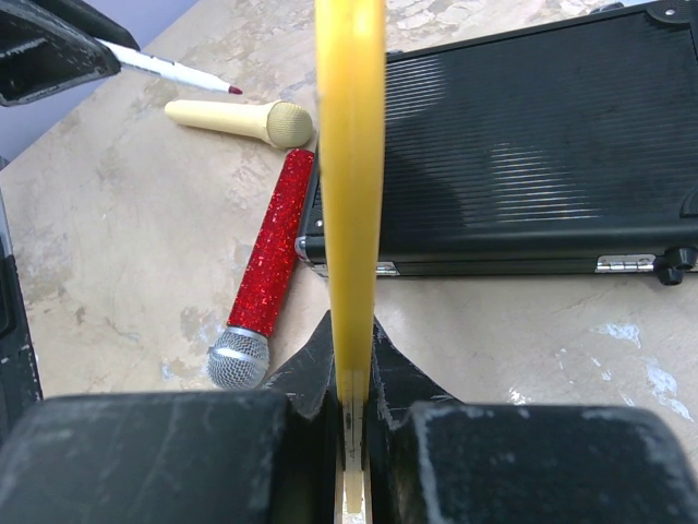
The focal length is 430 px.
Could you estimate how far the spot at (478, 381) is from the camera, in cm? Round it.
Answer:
30cm
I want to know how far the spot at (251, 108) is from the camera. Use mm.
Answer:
460mm
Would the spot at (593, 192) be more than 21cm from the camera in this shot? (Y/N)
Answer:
Y
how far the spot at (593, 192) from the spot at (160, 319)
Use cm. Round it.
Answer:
40cm
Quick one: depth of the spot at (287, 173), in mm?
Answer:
406mm
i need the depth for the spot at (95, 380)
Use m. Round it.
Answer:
0.44m
